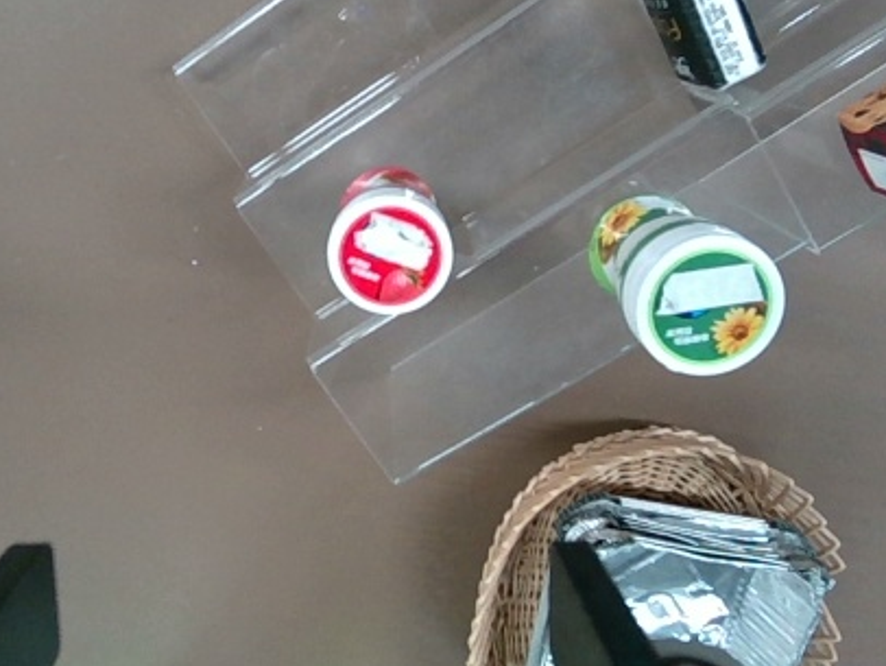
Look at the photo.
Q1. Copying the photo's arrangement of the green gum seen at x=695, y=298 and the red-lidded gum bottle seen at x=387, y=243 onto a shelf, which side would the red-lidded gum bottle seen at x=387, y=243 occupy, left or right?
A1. left

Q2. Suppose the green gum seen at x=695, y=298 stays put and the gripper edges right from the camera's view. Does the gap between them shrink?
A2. yes

